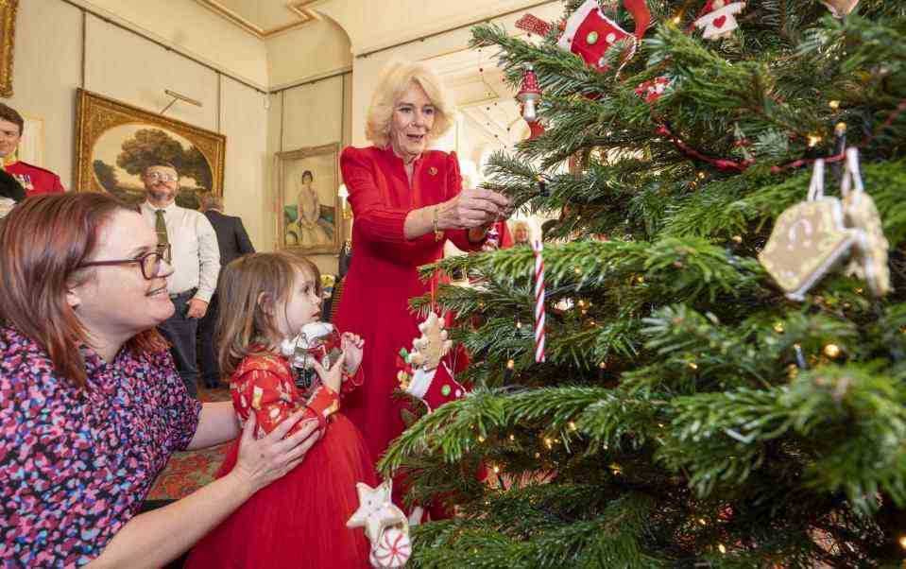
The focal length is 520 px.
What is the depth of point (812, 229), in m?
0.397
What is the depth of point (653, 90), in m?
0.717
